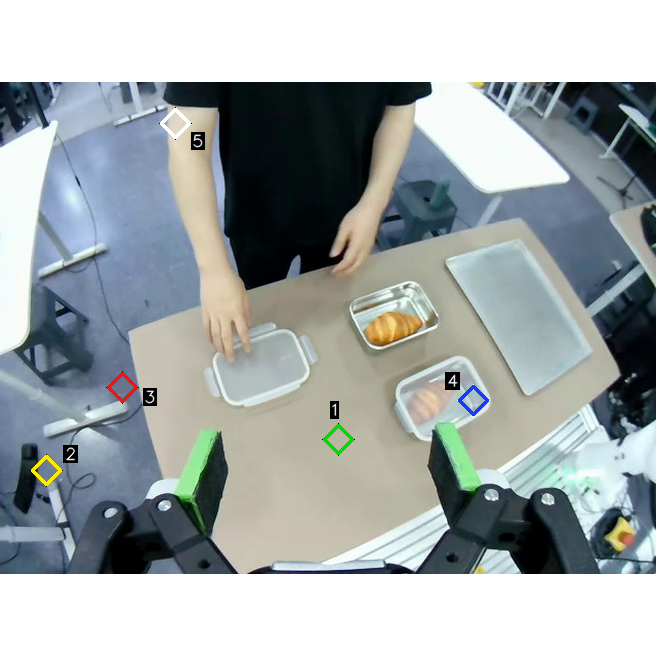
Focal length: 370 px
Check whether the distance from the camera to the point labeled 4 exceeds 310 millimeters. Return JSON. {"answer": true}
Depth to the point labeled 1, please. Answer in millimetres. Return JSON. {"answer_mm": 719}
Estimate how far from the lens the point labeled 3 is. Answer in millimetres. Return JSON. {"answer_mm": 1597}
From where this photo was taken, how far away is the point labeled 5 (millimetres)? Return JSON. {"answer_mm": 535}
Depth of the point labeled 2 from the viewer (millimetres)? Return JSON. {"answer_mm": 1361}
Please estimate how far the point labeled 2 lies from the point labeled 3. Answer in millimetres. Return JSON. {"answer_mm": 610}
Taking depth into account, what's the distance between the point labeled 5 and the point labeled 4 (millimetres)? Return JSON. {"answer_mm": 806}
